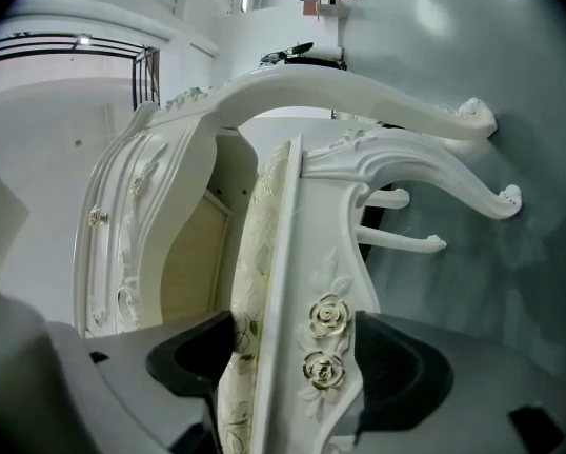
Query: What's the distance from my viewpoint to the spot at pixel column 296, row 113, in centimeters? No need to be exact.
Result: About 64 cm
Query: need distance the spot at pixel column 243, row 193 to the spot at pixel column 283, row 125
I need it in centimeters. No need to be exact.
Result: About 38 cm
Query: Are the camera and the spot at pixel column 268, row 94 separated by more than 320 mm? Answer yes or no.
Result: No
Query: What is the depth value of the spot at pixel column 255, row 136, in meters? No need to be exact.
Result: About 0.65 m
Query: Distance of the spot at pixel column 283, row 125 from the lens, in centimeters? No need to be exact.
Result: About 63 cm
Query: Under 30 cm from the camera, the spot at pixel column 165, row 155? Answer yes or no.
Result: Yes
